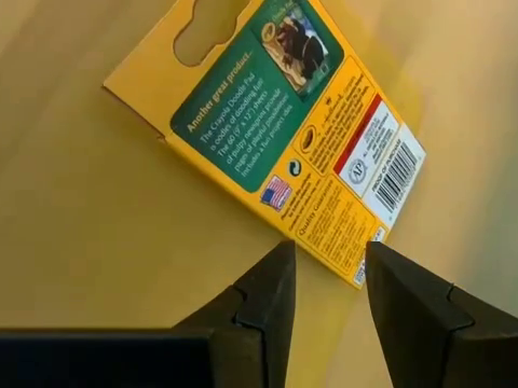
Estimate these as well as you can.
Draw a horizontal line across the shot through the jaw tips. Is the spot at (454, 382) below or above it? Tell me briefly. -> The spot at (454, 382) appears below the jaw tips in the shot.
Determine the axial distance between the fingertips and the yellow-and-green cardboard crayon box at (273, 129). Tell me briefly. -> Roughly 2.1 cm ahead of the tips.
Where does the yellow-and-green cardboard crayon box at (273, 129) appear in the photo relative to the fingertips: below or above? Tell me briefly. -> In the photo, the yellow-and-green cardboard crayon box at (273, 129) is above the fingertips.
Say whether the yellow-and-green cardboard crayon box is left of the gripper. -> yes
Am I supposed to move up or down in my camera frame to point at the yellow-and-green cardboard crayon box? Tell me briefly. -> Move the hand up.
